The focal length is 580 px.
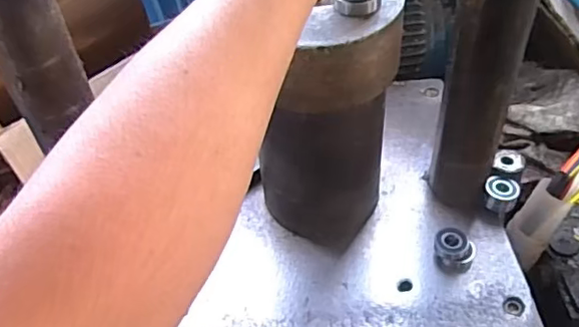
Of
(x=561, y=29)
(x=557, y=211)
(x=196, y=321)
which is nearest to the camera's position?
(x=196, y=321)

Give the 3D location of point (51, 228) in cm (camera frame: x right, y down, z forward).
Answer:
(-8.9, 2.4, 21.7)

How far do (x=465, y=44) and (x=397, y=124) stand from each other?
23.5cm

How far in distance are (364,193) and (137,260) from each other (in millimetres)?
402

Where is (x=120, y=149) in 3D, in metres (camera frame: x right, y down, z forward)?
(-0.070, -0.006, 0.239)

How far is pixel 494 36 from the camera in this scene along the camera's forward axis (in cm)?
48.6

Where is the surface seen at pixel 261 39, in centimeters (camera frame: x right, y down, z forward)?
(-1.4, -6.3, 29.4)

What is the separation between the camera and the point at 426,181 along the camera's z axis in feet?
2.19

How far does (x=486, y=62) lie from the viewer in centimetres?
50.6

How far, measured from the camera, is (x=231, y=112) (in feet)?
0.90

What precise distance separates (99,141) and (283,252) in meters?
0.40

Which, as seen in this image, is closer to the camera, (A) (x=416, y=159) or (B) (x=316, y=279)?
(B) (x=316, y=279)

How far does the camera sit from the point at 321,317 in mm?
563

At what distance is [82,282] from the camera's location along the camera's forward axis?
8.36 inches

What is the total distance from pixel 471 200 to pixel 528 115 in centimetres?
24.0

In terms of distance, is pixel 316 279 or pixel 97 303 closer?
pixel 97 303

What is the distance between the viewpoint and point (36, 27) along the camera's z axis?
45.8cm

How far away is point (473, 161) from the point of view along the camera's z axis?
0.58 meters

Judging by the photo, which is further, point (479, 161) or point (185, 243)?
point (479, 161)

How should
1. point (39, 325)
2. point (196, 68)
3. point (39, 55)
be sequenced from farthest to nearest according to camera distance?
point (39, 55), point (196, 68), point (39, 325)

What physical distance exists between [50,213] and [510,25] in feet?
1.30

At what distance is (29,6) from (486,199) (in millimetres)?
479

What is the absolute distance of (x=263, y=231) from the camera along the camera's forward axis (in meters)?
0.64
